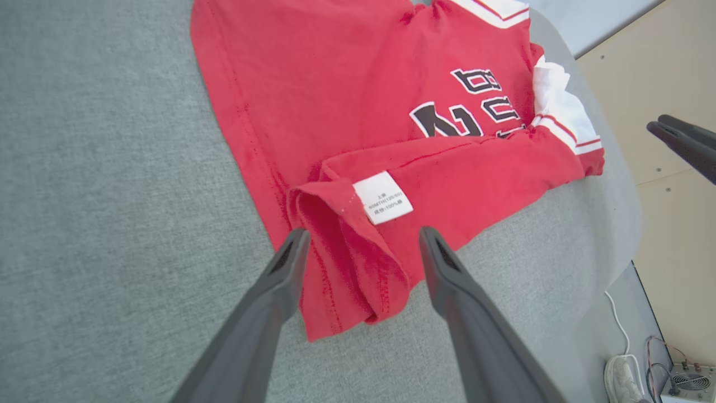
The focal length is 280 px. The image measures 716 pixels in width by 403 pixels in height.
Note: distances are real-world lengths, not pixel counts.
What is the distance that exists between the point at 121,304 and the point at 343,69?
0.178 metres

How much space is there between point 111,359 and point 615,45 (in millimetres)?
1610

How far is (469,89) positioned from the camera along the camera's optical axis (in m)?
0.249

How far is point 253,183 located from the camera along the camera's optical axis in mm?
147

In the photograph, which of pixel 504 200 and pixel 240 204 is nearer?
pixel 240 204

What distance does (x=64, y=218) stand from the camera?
11.0cm

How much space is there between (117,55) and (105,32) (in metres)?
0.015

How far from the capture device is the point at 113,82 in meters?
0.133

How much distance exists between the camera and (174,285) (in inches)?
4.76

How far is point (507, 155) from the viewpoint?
225 millimetres

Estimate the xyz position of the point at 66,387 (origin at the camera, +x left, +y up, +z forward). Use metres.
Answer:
(0.111, -0.075, 0.097)

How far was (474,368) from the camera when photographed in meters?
0.060

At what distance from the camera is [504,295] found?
0.725 ft

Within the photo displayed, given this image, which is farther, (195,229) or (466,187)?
(466,187)

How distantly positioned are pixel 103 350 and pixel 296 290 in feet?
0.300

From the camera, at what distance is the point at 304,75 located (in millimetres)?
179

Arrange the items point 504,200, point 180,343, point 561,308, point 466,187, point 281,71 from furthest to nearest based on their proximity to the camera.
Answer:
point 561,308 → point 504,200 → point 466,187 → point 281,71 → point 180,343

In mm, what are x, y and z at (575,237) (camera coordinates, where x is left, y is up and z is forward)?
(-243, -50, 301)

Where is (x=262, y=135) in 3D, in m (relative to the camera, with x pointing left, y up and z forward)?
(0.053, 0.032, 0.156)

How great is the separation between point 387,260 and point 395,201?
0.034 meters

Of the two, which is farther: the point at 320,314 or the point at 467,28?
the point at 467,28

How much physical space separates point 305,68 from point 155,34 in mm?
85

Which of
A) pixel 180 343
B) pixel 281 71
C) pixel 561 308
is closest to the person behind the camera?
pixel 180 343
